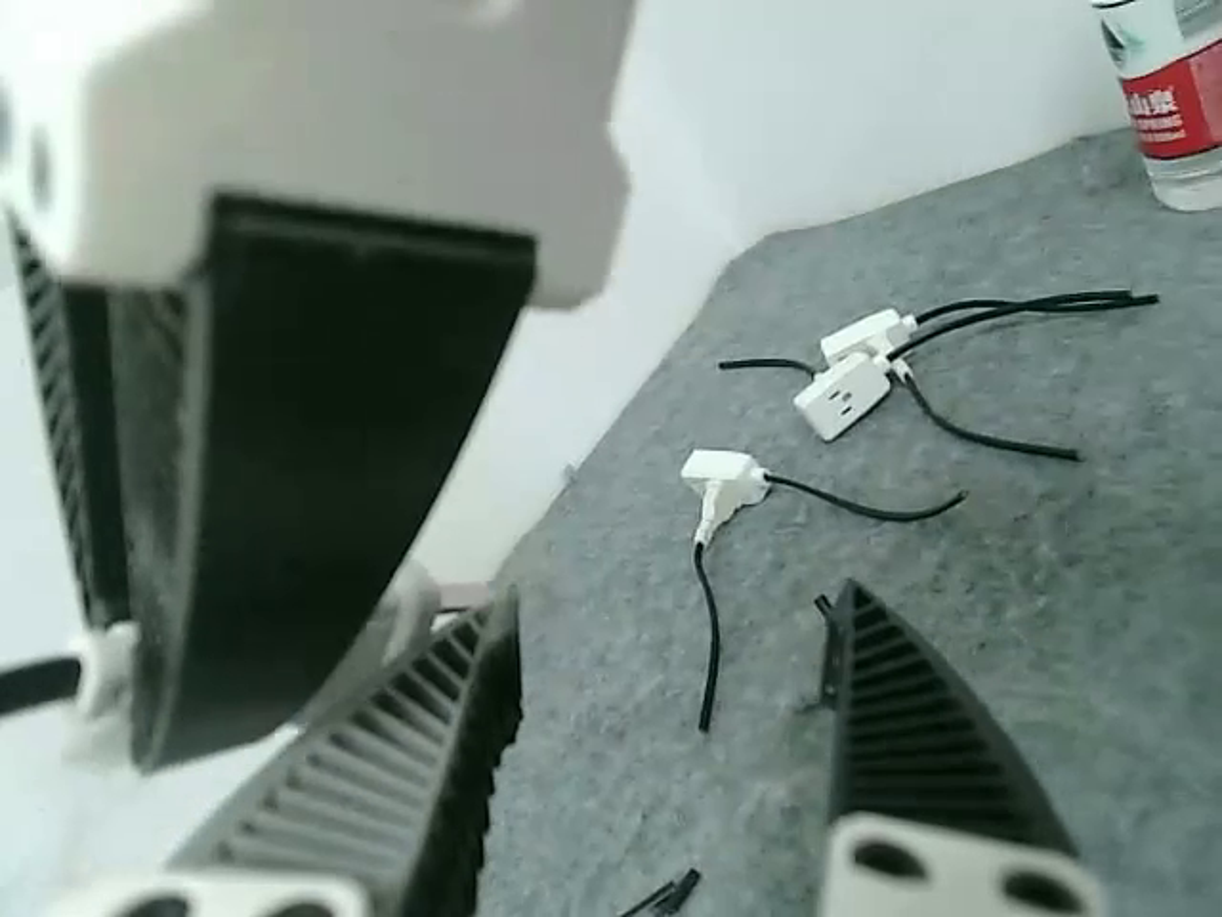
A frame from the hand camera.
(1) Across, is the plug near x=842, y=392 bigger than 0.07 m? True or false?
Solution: False.
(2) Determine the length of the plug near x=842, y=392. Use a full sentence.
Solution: Based on the photo, the length of the plug near x=842, y=392 is estimated at 0.053 m.
